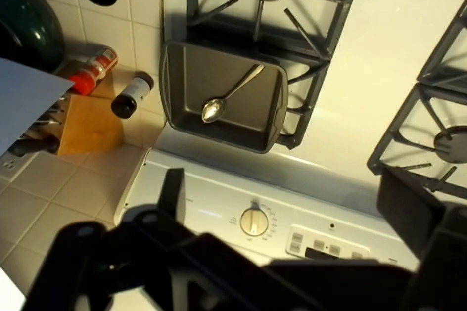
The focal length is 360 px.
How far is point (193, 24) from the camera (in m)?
0.658
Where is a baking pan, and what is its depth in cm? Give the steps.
Pixel: (204, 66)
Edges: (160, 79), (286, 109)
Span in the image = sqrt((286 - 160)**2 + (109 - 79)**2) = 130 px
Real span ~ 24.9 cm
Depth = focal length * real span / span in the image = 360 * 24.9 / 130 = 69.0 cm
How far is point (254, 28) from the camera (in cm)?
63.5
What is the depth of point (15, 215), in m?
0.808
